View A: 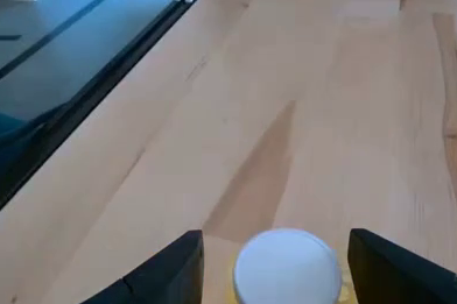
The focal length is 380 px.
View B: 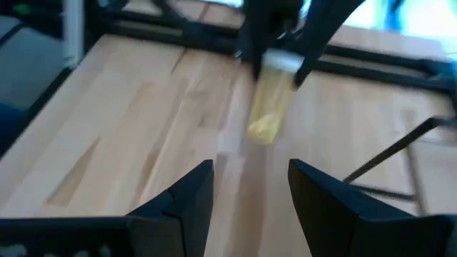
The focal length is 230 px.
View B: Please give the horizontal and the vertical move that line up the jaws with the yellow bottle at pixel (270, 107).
1.5 cm right, 1.4 cm up
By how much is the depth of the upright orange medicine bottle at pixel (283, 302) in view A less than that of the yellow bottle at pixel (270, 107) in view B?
7.0 cm
